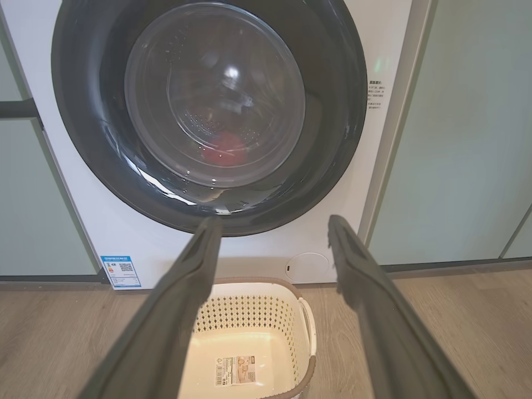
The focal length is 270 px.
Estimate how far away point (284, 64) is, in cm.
42.7
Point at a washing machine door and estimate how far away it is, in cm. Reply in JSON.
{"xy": [210, 110], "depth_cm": 48.0}
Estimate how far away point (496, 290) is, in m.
0.76
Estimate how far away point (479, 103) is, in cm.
49.4
